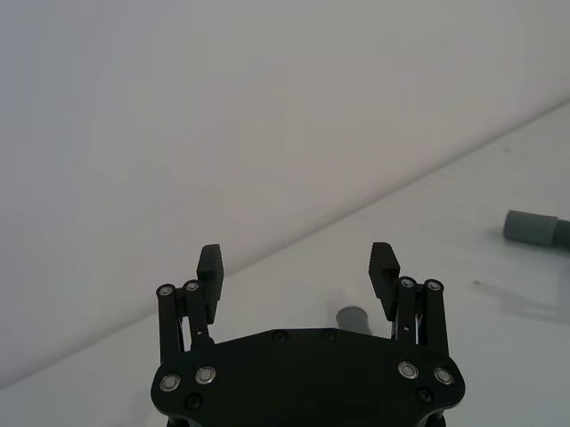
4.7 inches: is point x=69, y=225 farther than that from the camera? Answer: yes
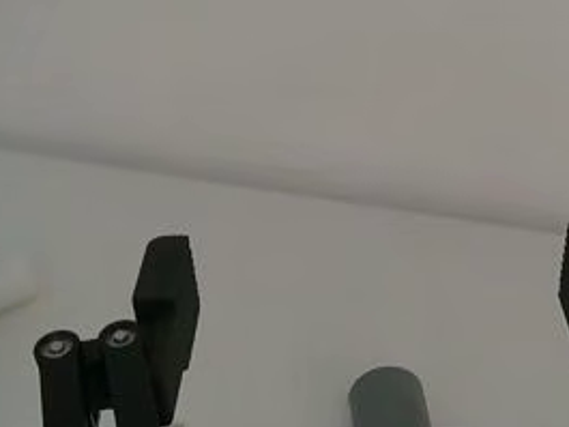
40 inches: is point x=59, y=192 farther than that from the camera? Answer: no
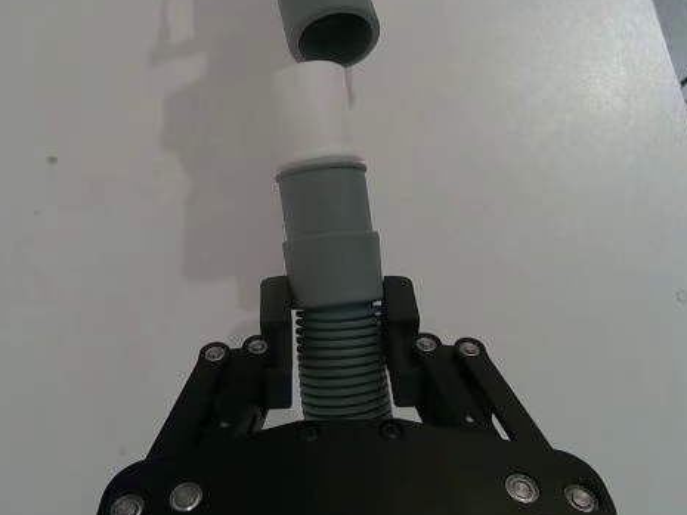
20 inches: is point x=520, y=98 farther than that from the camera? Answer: no
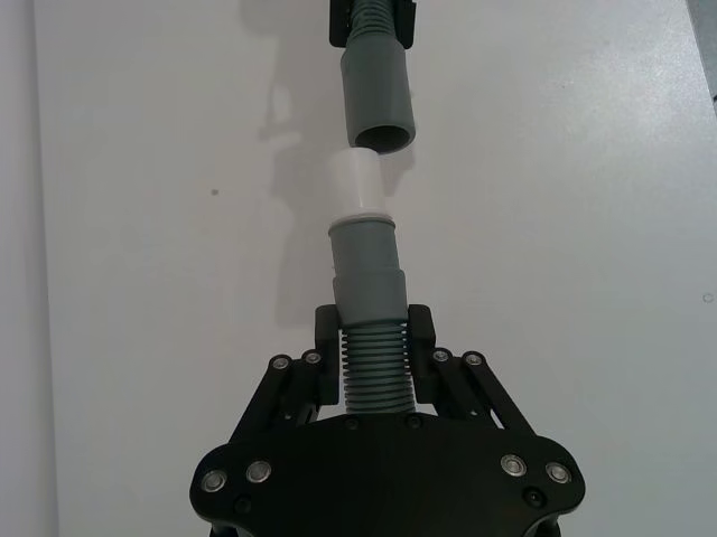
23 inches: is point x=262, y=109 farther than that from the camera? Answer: no
